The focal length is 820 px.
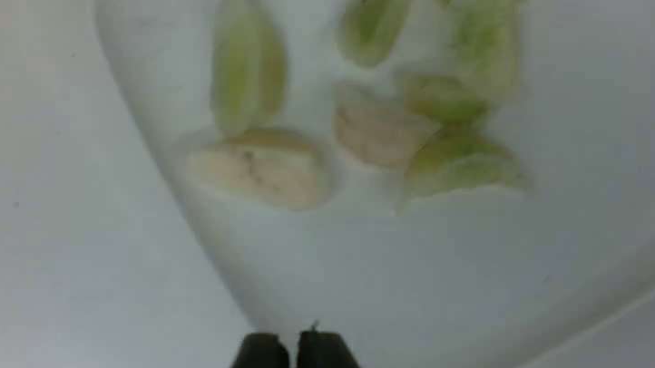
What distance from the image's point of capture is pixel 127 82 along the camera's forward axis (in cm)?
33.0

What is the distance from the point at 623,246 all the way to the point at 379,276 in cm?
10.7

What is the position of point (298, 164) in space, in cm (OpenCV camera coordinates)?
(-1.1, -0.8, 32.5)

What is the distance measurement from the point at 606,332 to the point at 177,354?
0.594ft

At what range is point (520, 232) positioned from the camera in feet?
1.165

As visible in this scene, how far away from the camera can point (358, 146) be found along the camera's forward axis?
0.339m

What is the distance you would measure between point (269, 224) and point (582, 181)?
0.137 meters

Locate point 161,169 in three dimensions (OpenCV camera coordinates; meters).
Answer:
(-0.068, -0.006, 0.332)

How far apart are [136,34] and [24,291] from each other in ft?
0.378

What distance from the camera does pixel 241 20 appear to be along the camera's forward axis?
32.6 cm

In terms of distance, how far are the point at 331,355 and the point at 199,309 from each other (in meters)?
0.237

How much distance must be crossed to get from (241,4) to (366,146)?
7.7 cm

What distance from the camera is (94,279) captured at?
0.332 metres

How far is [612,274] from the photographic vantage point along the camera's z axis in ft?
1.179

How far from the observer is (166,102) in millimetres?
339

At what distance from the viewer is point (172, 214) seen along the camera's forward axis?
1.116ft

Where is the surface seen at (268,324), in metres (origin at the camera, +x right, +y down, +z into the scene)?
(-0.024, 0.057, 0.331)

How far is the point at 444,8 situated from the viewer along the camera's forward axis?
1.151 ft
